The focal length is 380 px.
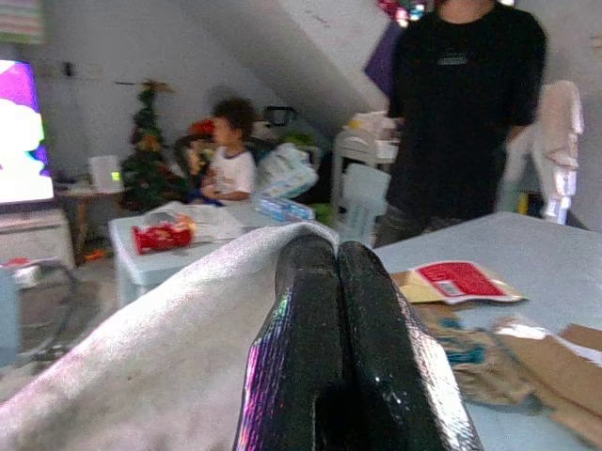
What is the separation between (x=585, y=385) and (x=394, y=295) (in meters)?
0.302

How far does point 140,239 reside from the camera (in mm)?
1095

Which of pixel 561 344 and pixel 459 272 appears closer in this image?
pixel 561 344

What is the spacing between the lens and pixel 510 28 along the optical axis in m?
0.897

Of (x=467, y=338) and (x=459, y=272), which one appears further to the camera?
(x=459, y=272)

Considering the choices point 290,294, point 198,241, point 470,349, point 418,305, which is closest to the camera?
point 290,294

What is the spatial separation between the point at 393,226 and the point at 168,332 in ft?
3.785

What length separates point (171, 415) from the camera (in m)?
0.107

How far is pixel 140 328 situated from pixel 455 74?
1.031m

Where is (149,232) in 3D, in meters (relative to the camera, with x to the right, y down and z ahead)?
(-0.460, 0.022, 1.117)

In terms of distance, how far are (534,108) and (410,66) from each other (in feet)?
1.086

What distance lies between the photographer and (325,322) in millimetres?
62

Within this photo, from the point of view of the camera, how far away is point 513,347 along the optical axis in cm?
30.7

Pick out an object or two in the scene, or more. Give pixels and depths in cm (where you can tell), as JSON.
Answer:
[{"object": "white sheet", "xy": [141, 348], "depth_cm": 9.8}, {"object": "child", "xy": [231, 155]}]

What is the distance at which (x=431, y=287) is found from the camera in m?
0.437

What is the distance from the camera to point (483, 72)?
924 mm

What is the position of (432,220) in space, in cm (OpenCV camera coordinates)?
(37.3, -1.4, 111.9)

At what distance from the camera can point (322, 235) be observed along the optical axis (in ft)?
0.310
